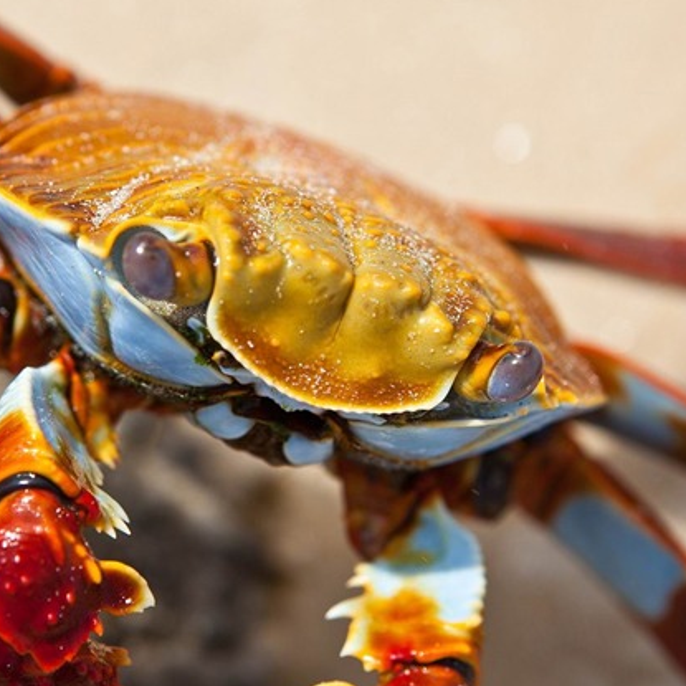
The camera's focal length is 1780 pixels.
Q1. how far apart the orange shell at column 285, row 245 and the spot at column 579, row 501
Options: 19 centimeters | 4 centimeters | 8 centimeters
A1. 8 centimeters

Q2. When you look at this photo, can you tell me which of the two, the spot at column 579, row 501 or the orange shell at column 285, row 245, is positioned farther away from the camera that took it?
Options: the orange shell at column 285, row 245 | the spot at column 579, row 501
A2. the spot at column 579, row 501

Q3. Which is nearer in depth, the spot at column 546, row 455 or the spot at column 303, row 361?
Options: the spot at column 303, row 361 | the spot at column 546, row 455
A3. the spot at column 303, row 361

Q4. What's the distance from my viewpoint to the spot at column 103, row 250?
Options: 17 centimeters | 30 centimeters
A4. 17 centimeters

Q5. distance the spot at column 103, row 250 and the spot at column 303, row 361
No need to be exact.
A5. 2 centimeters

